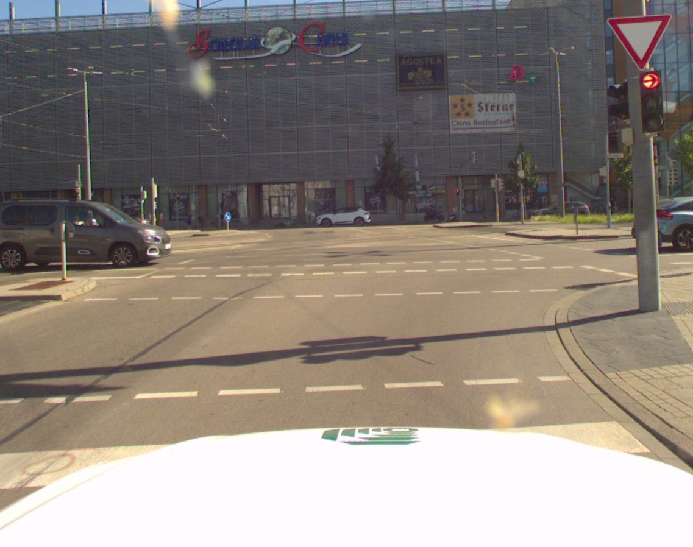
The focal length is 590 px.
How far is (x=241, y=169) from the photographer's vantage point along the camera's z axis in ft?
207

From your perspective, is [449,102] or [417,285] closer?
[417,285]

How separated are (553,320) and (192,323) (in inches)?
189

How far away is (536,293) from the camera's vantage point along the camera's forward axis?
1015cm

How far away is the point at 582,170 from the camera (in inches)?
2442

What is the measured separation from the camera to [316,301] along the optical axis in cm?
958

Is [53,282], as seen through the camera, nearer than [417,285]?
No

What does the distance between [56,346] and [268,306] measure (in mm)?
3171

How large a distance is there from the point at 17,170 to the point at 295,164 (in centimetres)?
3086

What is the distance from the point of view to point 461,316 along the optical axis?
27.0ft

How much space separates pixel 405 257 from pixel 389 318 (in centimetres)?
838

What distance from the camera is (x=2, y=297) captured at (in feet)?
32.7

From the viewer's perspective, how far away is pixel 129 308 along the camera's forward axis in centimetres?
910

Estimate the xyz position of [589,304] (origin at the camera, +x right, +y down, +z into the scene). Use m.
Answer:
(3.59, 0.43, 8.73)

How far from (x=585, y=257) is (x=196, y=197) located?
180 feet

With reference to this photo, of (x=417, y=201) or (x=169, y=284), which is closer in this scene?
(x=169, y=284)

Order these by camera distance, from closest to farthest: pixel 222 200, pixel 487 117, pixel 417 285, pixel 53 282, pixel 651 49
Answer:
pixel 651 49 < pixel 417 285 < pixel 53 282 < pixel 487 117 < pixel 222 200

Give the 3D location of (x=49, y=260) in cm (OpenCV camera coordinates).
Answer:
(-749, -37, 1520)

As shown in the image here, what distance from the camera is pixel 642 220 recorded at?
16740mm

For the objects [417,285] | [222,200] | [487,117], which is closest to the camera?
[417,285]

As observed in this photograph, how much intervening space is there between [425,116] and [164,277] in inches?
2044

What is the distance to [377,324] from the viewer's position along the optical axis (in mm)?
7641

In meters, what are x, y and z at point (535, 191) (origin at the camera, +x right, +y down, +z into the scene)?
(20.02, -8.58, 61.31)
